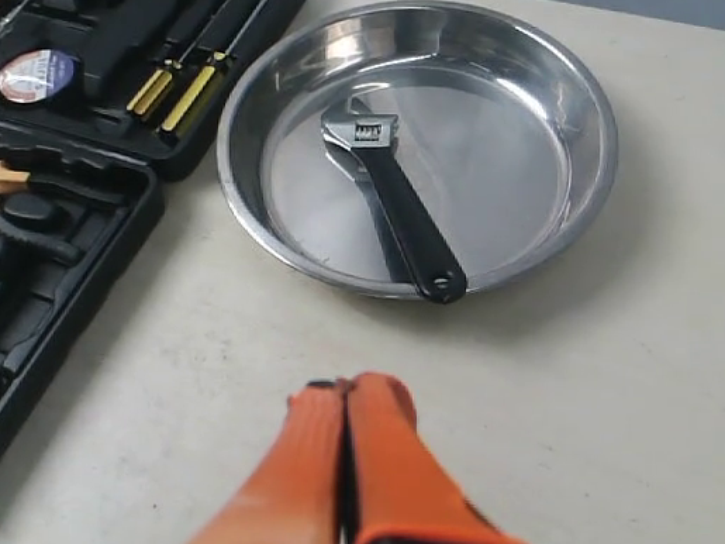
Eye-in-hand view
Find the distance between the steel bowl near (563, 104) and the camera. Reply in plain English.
That's 44.5 centimeters.

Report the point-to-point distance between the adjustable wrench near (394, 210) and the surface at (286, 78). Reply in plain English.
~14.2 centimeters

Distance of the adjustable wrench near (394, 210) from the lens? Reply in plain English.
Estimated at 39.2 centimeters.

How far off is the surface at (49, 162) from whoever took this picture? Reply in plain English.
About 43.5 centimeters.

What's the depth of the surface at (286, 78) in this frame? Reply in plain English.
It's 46.8 centimeters away.

